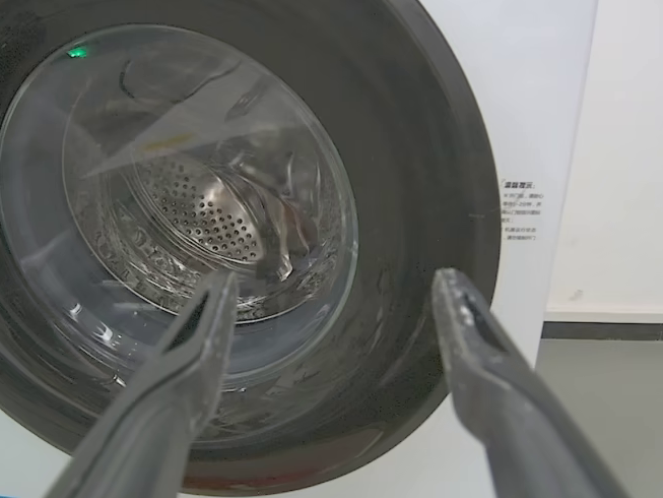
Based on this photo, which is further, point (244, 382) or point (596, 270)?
point (596, 270)

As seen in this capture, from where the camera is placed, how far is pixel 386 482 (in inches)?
19.89

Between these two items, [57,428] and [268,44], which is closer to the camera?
[268,44]

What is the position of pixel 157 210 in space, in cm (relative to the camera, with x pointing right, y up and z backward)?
(-16.0, 3.5, -46.0)

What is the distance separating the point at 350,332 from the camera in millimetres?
410

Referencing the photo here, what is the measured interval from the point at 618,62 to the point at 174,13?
81.5 centimetres

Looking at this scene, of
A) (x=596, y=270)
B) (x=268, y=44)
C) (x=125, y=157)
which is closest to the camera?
(x=268, y=44)

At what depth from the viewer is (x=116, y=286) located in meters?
0.488

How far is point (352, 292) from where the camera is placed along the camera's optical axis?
39.8 cm

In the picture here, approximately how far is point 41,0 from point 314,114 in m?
0.196

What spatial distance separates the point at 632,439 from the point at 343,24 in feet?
2.779

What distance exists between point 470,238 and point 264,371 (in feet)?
0.729

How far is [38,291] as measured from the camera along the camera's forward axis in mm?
446

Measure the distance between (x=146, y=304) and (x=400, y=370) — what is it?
26.0 centimetres

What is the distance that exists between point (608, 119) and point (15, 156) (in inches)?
35.94

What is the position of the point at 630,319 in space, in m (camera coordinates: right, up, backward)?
(0.627, -0.148, -1.054)

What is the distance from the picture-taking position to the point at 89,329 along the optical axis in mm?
465

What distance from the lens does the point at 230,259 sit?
1.549ft

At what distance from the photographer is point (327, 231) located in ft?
1.381

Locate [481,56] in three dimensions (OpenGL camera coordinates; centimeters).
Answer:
(10.0, 12.9, -33.9)

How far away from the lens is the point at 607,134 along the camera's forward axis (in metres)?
0.911

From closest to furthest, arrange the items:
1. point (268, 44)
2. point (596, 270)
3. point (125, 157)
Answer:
point (268, 44) → point (125, 157) → point (596, 270)

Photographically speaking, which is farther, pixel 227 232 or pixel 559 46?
pixel 227 232
